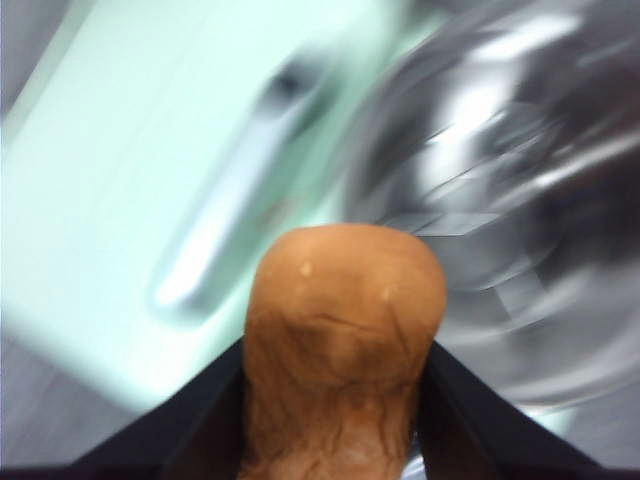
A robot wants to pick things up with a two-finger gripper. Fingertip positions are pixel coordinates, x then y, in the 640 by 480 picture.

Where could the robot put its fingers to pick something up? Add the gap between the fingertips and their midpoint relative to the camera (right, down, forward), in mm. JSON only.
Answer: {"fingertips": [[214, 164], [299, 200]], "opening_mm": 46, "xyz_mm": [-35, -27, 218]}

